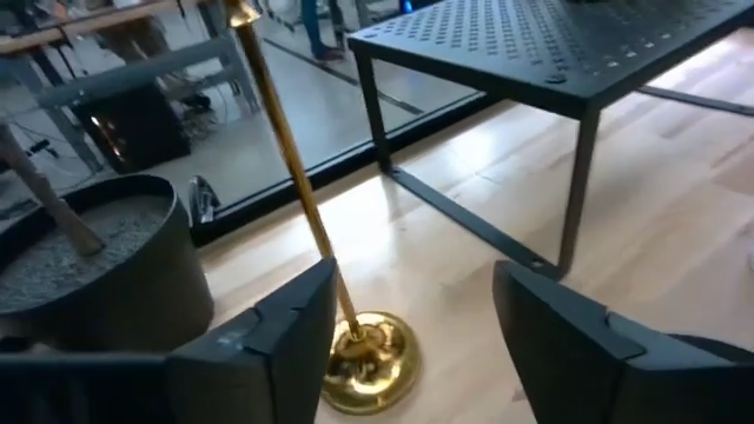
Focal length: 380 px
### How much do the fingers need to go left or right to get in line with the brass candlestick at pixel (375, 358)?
0.5 inches to the left.

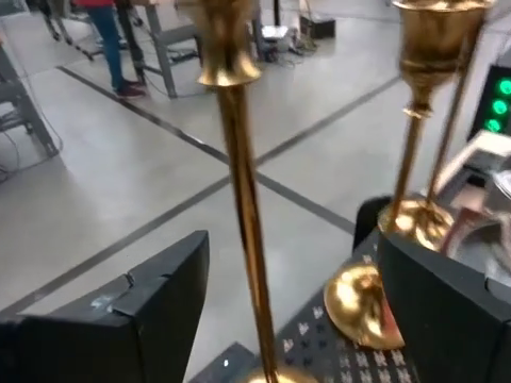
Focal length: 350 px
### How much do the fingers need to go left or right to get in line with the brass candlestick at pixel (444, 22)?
2.1 inches to the right.

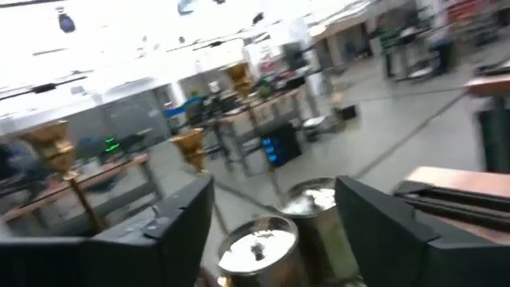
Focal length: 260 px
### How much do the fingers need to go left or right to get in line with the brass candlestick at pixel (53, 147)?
6.7 inches to the left.

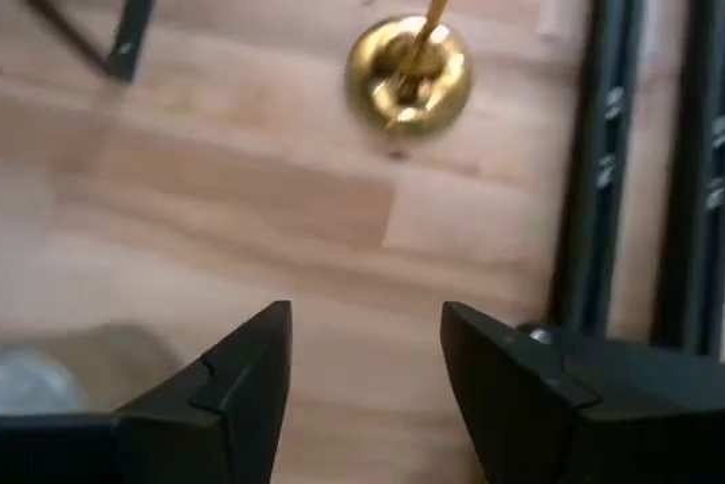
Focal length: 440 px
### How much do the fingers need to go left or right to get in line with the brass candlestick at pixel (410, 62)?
1.1 inches to the right.

